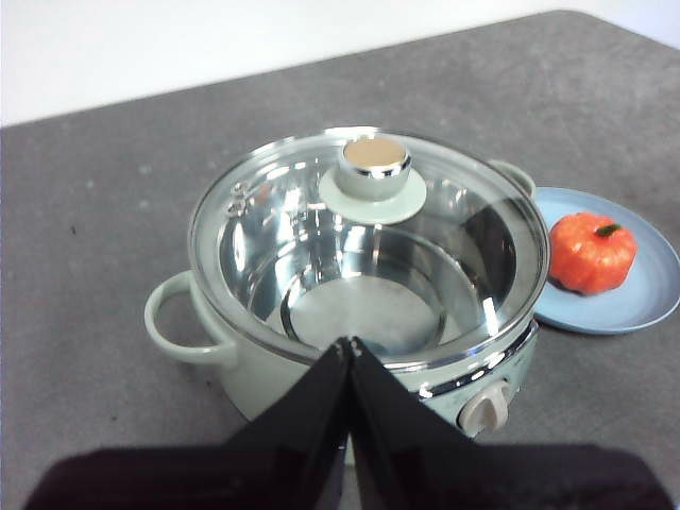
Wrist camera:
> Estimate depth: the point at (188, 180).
About 59.5 cm.
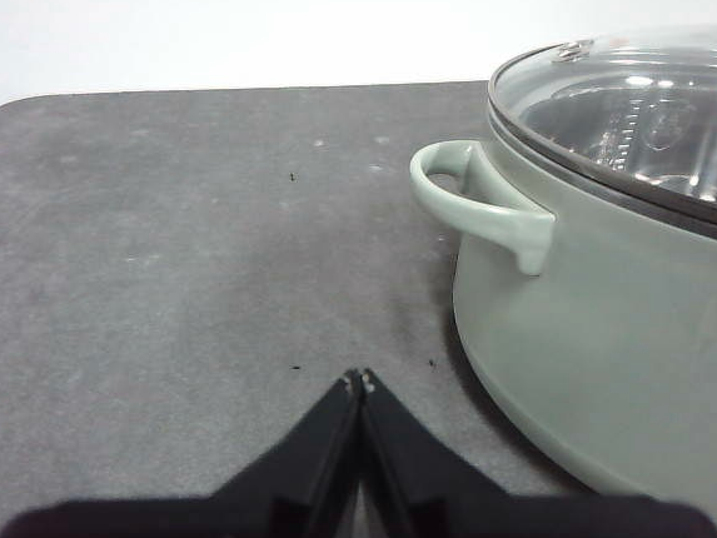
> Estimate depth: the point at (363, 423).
About 10.7 cm.
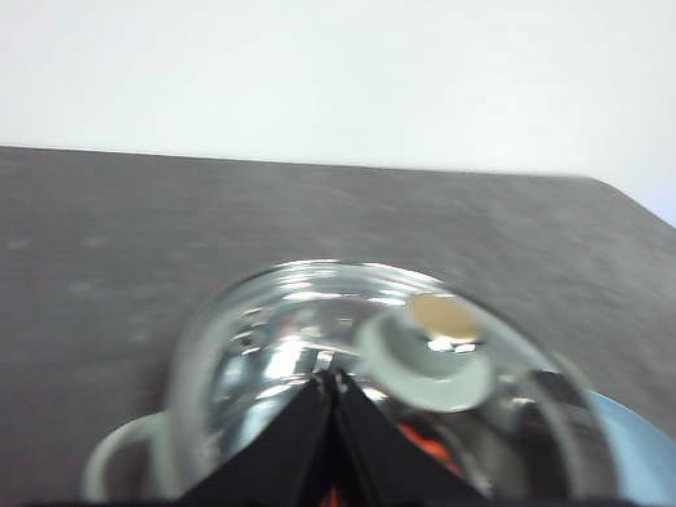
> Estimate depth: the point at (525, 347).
About 37.8 cm.
